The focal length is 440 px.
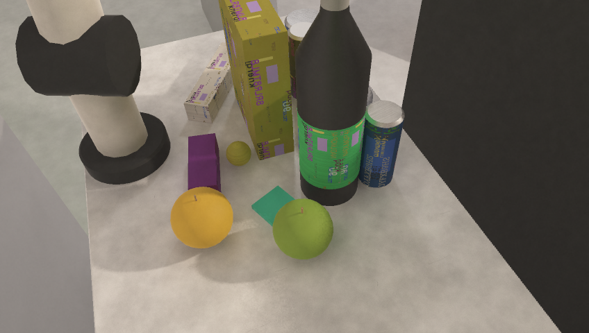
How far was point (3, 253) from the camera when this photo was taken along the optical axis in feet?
2.573

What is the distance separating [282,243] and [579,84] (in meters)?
0.592

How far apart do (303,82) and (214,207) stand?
7.79 inches

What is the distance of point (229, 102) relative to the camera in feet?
2.676

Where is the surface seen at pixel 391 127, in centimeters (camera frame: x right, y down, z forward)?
(12.5, -5.1, 57.1)

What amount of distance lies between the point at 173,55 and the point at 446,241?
0.649m

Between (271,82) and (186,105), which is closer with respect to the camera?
(271,82)

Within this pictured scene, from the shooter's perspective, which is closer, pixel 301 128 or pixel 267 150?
pixel 301 128

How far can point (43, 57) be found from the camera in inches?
21.47

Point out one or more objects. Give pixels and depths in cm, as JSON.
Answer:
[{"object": "can", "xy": [380, 143], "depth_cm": 59.3}, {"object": "box", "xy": [210, 88], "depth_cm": 78.1}, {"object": "bottle", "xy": [331, 103], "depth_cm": 50.4}]

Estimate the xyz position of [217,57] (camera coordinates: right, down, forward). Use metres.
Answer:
(-0.147, -0.206, 0.841)

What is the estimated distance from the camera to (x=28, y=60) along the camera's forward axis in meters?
0.548

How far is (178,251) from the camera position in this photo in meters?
0.611

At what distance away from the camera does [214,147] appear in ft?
2.252

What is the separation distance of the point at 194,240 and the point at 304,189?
179 mm

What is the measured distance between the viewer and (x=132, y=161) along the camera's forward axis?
67.8 centimetres

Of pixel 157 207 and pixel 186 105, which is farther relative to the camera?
pixel 186 105

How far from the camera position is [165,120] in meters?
0.789
